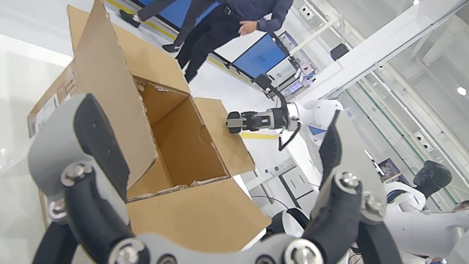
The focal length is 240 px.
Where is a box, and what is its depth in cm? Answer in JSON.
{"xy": [176, 143], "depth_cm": 62.7}
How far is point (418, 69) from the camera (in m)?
5.340
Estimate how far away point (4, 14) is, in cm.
128.7
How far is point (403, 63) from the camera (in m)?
5.483
